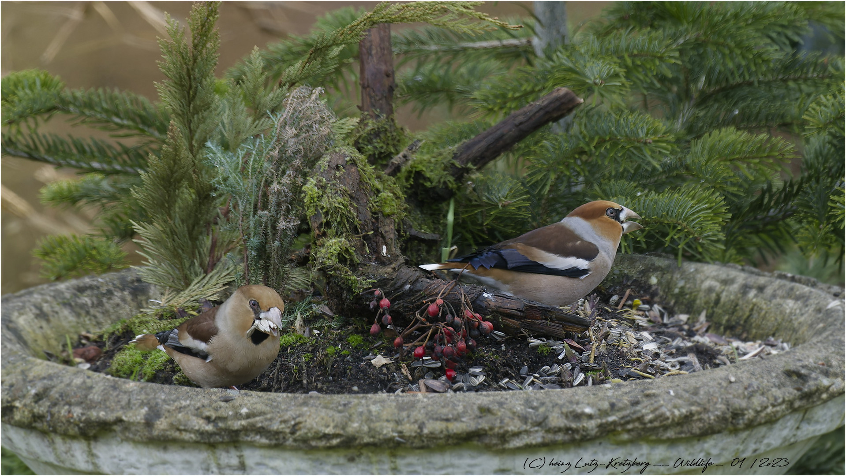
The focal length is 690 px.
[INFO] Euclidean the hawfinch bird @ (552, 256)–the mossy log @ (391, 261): 127 mm.
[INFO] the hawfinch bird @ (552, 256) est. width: 63 mm.
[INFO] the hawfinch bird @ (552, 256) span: 177 mm.
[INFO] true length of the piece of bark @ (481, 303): 150 mm.
